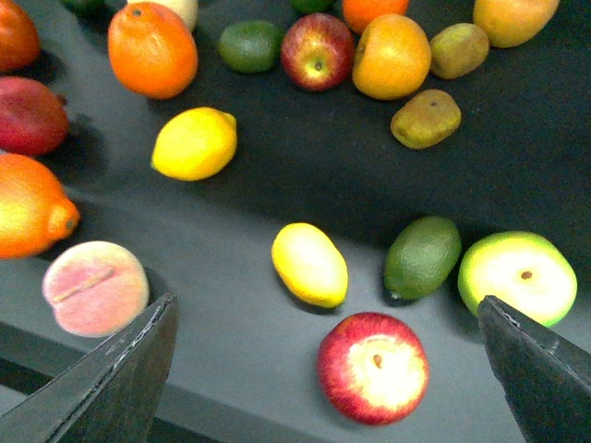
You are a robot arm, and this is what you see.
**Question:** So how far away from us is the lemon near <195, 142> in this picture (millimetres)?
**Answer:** 344

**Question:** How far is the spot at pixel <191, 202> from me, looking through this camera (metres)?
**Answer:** 0.385

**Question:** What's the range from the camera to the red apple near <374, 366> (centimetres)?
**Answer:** 26.9

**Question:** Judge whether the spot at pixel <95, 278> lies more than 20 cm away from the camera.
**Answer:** Yes

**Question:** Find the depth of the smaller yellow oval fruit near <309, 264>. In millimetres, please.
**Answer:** 317

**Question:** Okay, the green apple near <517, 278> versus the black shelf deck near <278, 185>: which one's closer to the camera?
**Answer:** green apple

